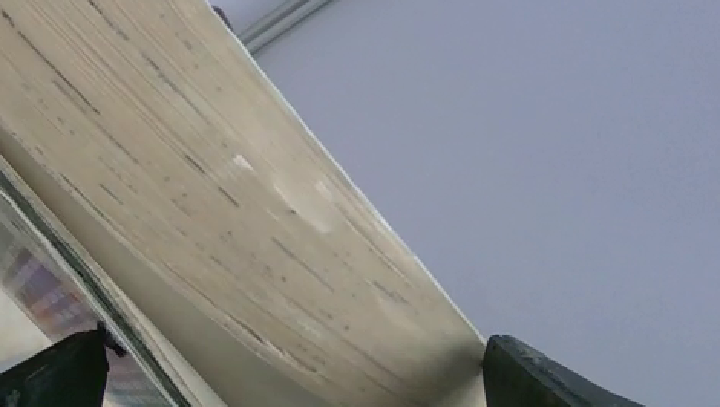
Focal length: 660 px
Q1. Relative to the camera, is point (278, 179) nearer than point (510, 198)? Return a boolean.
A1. True

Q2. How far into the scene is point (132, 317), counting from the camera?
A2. 11.7 centimetres

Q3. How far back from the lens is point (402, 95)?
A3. 92.4 centimetres

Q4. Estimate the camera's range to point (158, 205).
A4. 11.7 centimetres

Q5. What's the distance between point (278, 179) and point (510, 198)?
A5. 75.9 centimetres

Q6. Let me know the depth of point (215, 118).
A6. 12.1 centimetres

